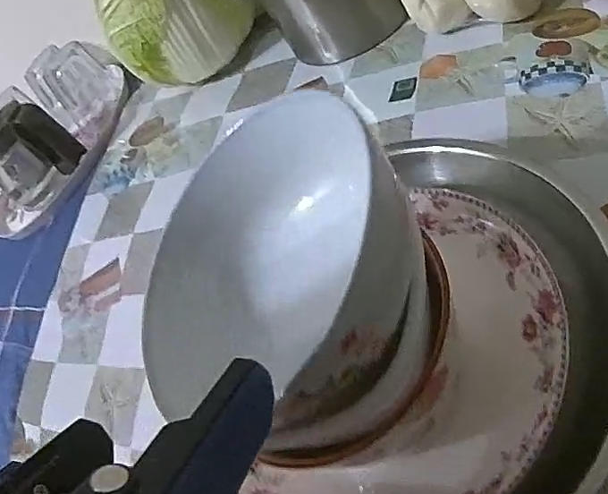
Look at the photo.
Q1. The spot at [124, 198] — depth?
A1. 52.9 cm.

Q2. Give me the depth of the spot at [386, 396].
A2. 15.9 cm.

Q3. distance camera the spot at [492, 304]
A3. 23.9 cm.

